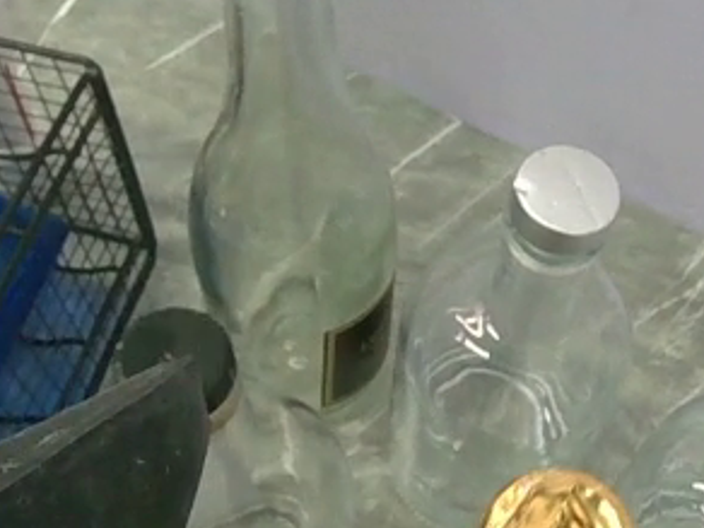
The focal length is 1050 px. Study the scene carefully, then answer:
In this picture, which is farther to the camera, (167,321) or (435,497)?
(435,497)

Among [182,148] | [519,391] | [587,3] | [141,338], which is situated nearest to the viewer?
[141,338]

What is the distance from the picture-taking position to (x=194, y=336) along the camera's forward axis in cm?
27.2

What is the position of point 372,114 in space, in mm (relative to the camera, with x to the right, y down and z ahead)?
(14, -87, 620)

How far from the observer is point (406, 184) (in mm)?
596

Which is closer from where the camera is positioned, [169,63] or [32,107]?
[32,107]

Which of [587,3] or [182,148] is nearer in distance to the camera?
[587,3]

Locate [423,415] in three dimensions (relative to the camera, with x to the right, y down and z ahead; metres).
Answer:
(0.030, 0.061, 0.422)

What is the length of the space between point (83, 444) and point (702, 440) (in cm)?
29.3

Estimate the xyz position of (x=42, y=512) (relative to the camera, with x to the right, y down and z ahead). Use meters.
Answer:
(-0.030, 0.024, 0.109)

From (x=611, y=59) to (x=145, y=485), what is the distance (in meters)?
0.439

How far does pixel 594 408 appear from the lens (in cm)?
40.2

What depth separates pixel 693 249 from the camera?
0.575 metres

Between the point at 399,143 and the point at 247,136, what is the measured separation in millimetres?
262

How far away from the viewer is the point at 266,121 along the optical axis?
0.348m

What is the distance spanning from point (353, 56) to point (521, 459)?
0.997 ft

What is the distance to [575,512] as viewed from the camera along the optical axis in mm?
178

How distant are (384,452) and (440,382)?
123mm

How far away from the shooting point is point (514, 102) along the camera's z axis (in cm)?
58.5

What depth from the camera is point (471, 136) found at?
0.612 meters

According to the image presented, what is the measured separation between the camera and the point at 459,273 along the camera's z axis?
1.297 ft

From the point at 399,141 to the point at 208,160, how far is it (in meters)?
0.243

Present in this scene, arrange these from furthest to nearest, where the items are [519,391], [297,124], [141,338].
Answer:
[519,391], [297,124], [141,338]
